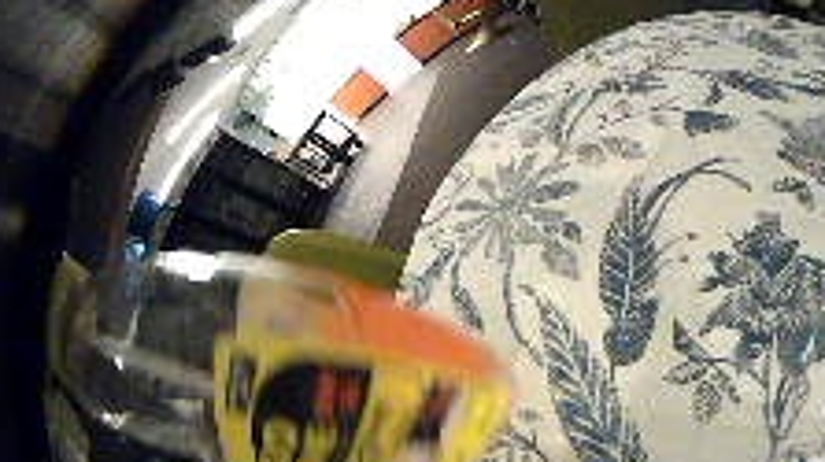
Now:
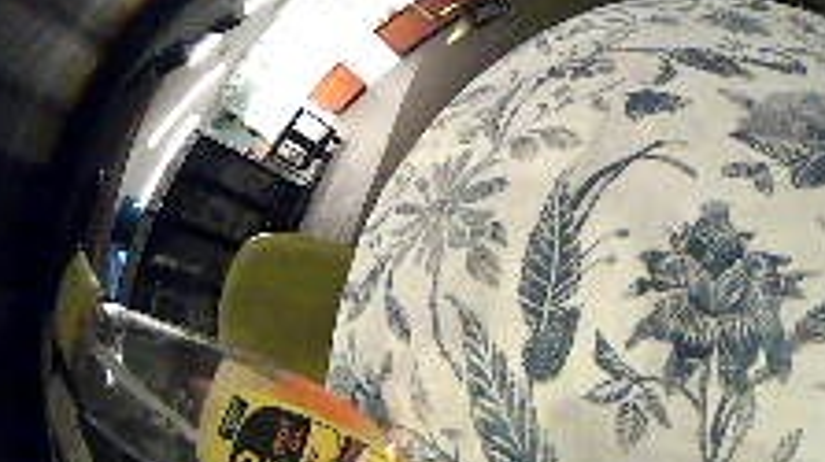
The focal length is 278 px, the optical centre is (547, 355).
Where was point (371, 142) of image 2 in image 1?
[394, 148]
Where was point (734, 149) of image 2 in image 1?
[779, 167]
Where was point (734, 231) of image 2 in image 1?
[784, 237]
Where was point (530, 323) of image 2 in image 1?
[611, 312]
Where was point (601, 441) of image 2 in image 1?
[680, 417]
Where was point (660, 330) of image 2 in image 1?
[729, 320]
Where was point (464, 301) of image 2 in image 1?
[541, 291]
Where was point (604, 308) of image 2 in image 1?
[680, 301]
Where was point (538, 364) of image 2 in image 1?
[619, 349]
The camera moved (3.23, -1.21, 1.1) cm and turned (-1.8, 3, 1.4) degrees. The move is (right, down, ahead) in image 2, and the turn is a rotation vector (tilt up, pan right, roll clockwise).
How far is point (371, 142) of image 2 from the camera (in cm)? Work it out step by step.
In image 1: (394, 148)
Lens distortion: too large to triangulate
Depth ≈ 200.8 cm
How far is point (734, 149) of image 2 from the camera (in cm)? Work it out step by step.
In image 1: (779, 167)
Lens distortion: too large to triangulate
Depth ≈ 10.3 cm
